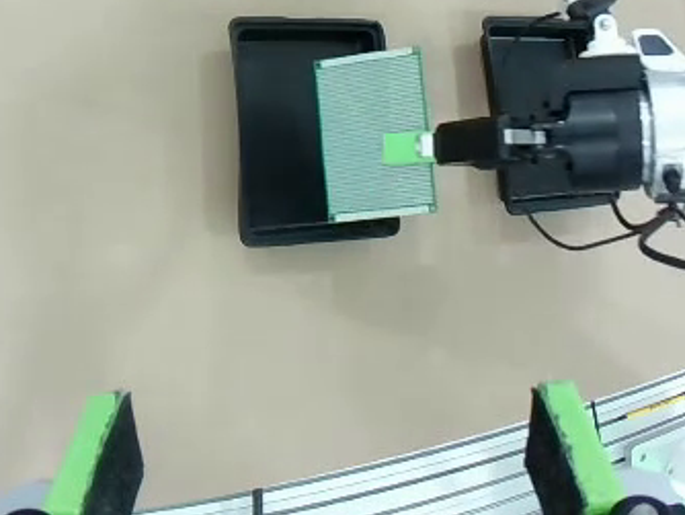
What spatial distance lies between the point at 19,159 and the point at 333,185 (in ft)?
0.84

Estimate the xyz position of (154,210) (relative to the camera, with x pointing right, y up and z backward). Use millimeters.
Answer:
(-155, 37, -596)

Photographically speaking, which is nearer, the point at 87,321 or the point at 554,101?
the point at 554,101

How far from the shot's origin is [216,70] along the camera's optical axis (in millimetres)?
609

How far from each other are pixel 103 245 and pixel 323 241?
0.593 feet

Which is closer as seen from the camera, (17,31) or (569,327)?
(17,31)

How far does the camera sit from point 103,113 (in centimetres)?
57.9

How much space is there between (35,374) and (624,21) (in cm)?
69.3

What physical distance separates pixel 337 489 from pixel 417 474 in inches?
3.78

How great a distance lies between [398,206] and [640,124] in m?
0.18

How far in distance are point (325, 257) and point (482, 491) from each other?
15.63 inches

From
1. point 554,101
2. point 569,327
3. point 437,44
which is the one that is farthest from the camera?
point 569,327

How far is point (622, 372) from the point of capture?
75.4 cm

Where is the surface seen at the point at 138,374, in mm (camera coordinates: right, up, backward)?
(-168, -99, -594)

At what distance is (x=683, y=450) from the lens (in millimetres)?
930

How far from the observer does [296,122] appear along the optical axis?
631 mm

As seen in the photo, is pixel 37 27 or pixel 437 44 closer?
pixel 37 27

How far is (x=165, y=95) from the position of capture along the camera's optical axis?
0.59 metres

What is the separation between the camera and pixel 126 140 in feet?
1.92

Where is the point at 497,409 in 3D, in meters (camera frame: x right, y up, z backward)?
(0.150, -0.150, -0.704)

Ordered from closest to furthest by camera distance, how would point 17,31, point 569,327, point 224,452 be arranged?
1. point 17,31
2. point 224,452
3. point 569,327

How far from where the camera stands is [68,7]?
1.855 feet

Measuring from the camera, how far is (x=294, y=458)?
2.096ft
